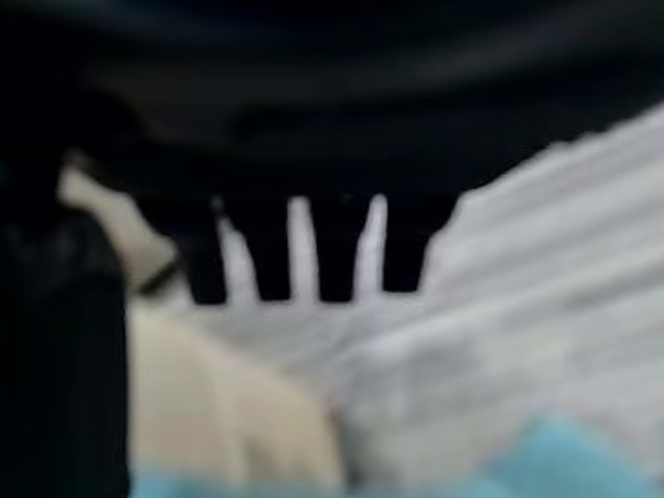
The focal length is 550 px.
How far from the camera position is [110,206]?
728 millimetres

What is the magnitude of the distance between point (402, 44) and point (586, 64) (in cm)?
2.0

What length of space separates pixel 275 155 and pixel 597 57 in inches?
1.43

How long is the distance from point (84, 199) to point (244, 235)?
653 mm

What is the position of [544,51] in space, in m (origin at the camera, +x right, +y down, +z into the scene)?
(0.020, -0.018, 0.054)

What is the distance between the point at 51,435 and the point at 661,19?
83mm

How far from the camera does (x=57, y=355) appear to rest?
6.9 cm

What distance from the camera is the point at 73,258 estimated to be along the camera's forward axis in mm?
73

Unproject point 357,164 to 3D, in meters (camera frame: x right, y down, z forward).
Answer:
(0.003, -0.011, 0.072)

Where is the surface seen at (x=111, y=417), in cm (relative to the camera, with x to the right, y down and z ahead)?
(-3.4, 2.6, 8.2)

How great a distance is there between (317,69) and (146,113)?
2.0 cm

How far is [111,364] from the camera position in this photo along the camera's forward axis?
0.266ft

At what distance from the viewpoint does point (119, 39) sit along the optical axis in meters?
0.051

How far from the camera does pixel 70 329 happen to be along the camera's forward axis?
0.071 m

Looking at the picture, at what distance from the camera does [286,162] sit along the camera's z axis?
0.071 meters

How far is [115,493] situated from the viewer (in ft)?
0.275

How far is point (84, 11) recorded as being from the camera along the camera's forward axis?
0.162 ft

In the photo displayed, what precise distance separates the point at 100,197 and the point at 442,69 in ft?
2.375
